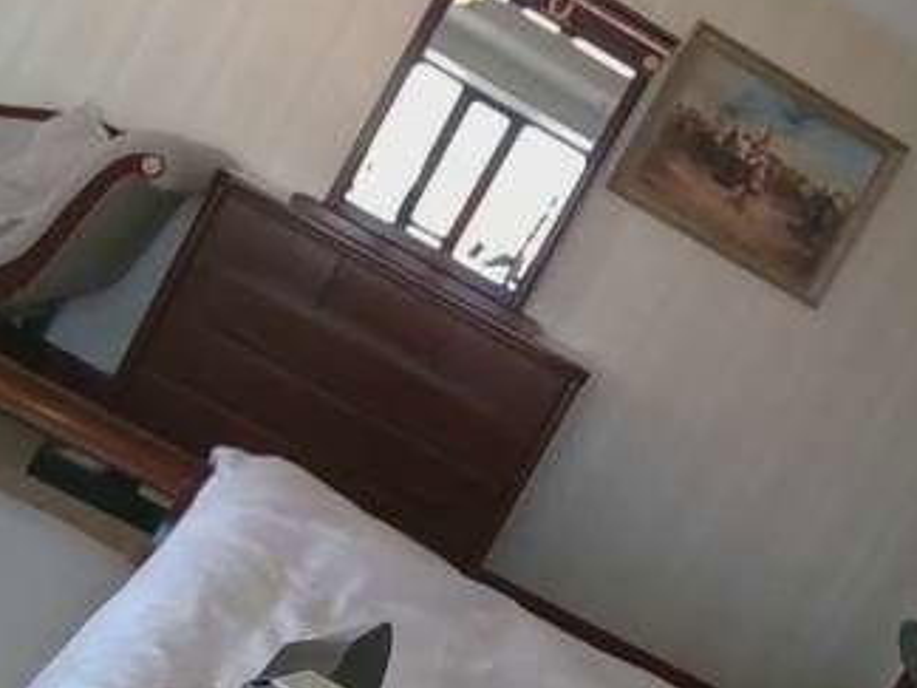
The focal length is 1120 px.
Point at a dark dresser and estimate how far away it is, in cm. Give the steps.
Location: (295, 338)
Opposite edges: (164, 281), (532, 469)
Size in the image = sqrt((532 - 164)^2 + (469 - 281)^2) = 413 px
True size ≈ 112.7 cm
Distance from the camera = focal length * true size / size in the image = 1120 * 112.7 / 413 = 305.6 cm
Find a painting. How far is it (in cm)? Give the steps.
Location: (742, 154)
Opposite edges: (649, 101), (861, 227)
Size in the image = sqrt((861 - 649)^2 + (227 - 101)^2) = 247 px
True size ≈ 80.0 cm
Distance from the camera = focal length * true size / size in the image = 1120 * 80.0 / 247 = 362.8 cm
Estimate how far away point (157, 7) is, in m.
3.33
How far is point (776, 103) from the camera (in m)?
3.54
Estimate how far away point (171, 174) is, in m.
2.73
